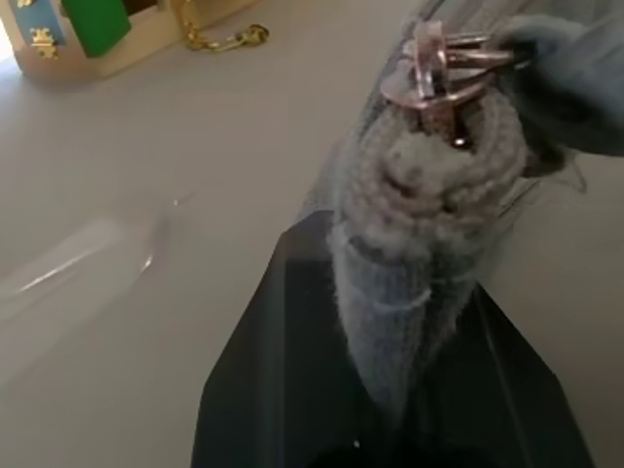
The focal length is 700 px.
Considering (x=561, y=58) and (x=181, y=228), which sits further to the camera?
(x=181, y=228)

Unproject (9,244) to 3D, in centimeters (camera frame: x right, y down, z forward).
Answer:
(-12.9, 0.5, 29.1)

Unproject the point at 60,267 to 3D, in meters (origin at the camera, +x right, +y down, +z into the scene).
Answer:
(-0.097, 0.013, 0.265)

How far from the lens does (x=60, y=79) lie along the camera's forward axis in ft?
1.621

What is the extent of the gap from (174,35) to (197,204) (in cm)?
27.0

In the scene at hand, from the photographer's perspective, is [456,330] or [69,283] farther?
[69,283]

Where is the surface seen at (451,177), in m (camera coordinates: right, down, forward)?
(0.012, -0.005, 0.061)

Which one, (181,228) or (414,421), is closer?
(414,421)

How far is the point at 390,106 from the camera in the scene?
0.230ft

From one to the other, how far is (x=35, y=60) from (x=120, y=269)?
0.335m

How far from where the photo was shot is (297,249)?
76 millimetres

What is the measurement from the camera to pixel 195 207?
0.922 ft

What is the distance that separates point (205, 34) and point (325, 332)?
1.581ft

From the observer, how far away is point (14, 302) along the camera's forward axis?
9.84 inches

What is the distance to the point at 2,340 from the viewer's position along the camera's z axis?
23.1cm

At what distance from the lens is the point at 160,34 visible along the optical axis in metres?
0.501

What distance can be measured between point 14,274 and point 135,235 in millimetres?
49

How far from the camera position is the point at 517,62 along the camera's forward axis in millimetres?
72

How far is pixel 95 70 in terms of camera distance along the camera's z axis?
0.471 m

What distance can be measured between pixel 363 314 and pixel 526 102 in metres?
0.031
